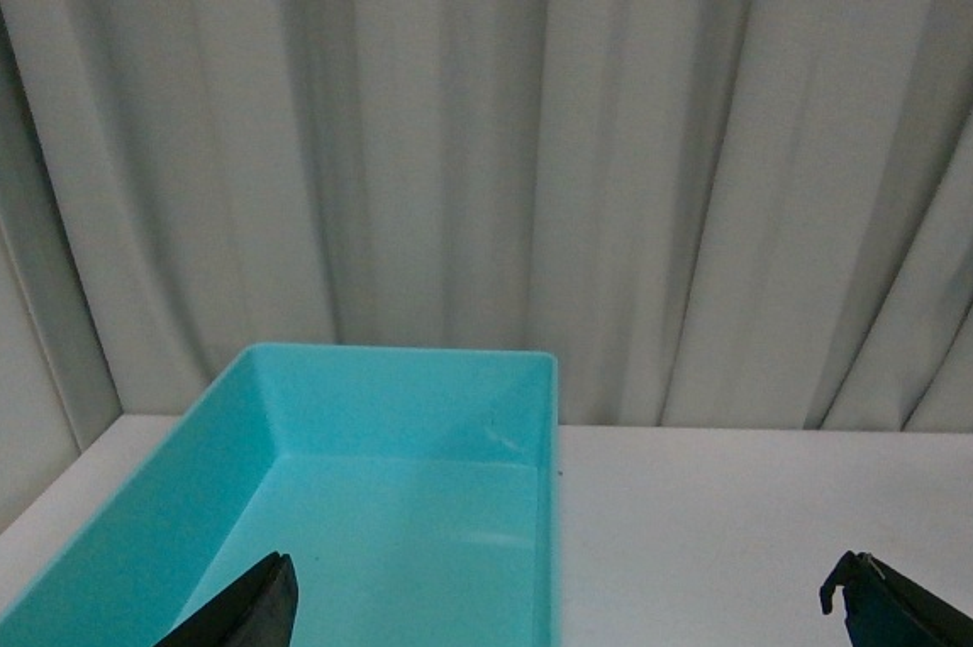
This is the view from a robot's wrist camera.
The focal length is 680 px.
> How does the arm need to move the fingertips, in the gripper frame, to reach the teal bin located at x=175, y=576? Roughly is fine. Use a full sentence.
To bring the fingertips to the teal bin located at x=175, y=576, the gripper must move 205 mm left, 222 mm down and 230 mm forward.
